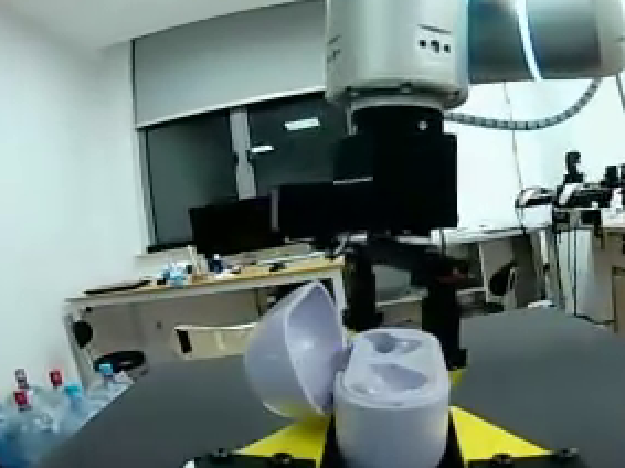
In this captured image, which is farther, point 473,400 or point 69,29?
point 69,29

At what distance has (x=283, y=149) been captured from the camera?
3.167 m

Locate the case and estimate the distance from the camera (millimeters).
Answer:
(389, 429), 90 millimeters

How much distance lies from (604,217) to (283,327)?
2.224m

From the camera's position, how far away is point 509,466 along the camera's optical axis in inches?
3.03

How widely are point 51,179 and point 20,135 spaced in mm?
366

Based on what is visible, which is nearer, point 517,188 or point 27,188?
point 27,188

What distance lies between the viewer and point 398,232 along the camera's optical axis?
0.890 feet

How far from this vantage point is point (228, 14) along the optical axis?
300.3 centimetres

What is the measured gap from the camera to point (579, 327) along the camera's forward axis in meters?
0.548

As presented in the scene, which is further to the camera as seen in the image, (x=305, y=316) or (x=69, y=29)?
(x=69, y=29)

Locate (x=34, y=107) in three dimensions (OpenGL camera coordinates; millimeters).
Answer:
(-1728, 753, -2401)

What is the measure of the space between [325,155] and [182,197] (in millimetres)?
1076

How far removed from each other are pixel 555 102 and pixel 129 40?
10.303ft

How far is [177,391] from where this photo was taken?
1.934 feet

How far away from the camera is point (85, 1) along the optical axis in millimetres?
2344

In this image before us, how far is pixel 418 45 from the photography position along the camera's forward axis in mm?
250

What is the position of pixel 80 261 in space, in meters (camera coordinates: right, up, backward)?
(-1.513, -0.172, -2.749)
